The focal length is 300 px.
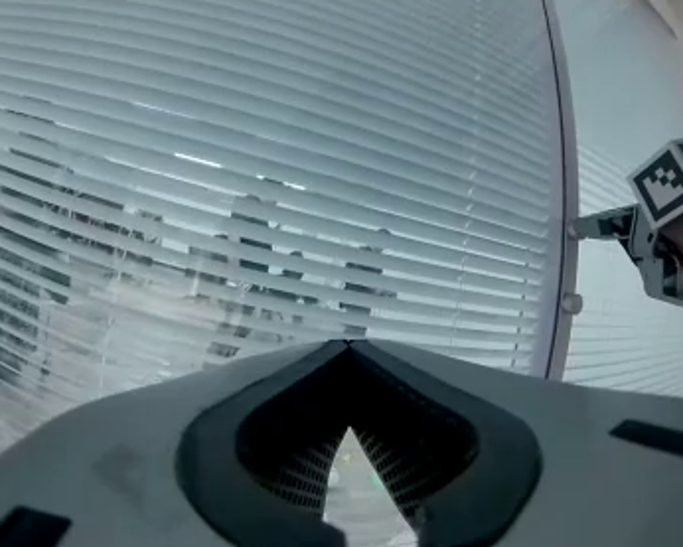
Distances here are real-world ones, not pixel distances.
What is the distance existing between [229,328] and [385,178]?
8.26 inches

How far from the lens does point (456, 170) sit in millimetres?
319

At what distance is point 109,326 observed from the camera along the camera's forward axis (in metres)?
0.234

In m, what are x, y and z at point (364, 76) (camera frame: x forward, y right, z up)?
(0.280, 0.026, 0.216)

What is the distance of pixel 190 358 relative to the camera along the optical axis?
10.10 inches

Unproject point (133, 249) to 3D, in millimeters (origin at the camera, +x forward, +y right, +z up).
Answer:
(235, -185, 13)

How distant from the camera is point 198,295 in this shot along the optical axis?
0.833 ft

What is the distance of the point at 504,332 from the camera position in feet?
1.159

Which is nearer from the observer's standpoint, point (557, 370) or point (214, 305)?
point (214, 305)

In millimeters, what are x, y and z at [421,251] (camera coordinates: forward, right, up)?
(310, 84, 21)

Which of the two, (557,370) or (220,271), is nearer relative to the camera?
(220,271)

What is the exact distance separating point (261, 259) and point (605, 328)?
22.22 inches

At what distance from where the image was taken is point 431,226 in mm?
312

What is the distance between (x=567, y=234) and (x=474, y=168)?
191 mm

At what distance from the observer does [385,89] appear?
288 mm

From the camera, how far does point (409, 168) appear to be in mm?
301

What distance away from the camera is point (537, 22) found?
1.193 ft

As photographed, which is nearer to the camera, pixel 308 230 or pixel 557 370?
pixel 308 230

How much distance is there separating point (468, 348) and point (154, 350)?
0.322 metres

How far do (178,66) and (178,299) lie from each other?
0.229 m

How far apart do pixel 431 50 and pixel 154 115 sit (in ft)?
1.115
